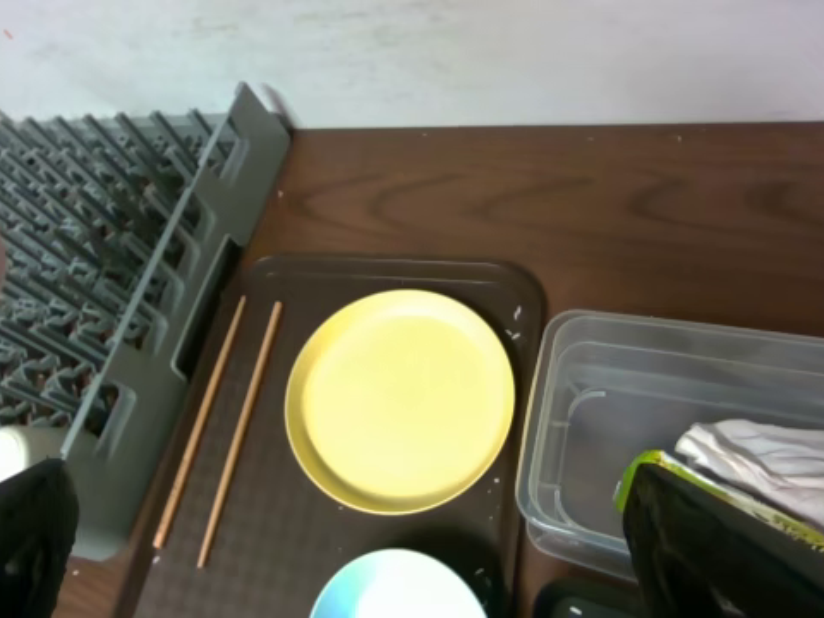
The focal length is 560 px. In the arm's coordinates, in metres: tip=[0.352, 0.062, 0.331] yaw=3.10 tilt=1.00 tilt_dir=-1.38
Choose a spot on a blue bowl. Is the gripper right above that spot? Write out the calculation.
Blue bowl: at (395, 584)
Spot straight below the gripper: (515, 604)
Gap right in the image ≈ -0.075 m
Gap up in the image ≈ 0.012 m
Image right, in the arm's axes = (cos(yaw), sin(yaw)) = (cos(3.10), sin(3.10)) = (-0.999, 0.042)
Image up, in the arm's axes = (-sin(yaw), cos(yaw)) = (-0.042, -0.999)
Move = gap right × image right + gap up × image up = -0.075 × (-0.999, 0.042) + 0.012 × (-0.042, -0.999) = (0.074, -0.015) m
Target = tip + move = (0.352, 0.062) + (0.074, -0.015) = (0.426, 0.047) m
Length of the move = √(0.074² + (-0.015)²) = 0.076 m
Lined up (within 0.02 m)? 0.076 ≥ 0.02, so no
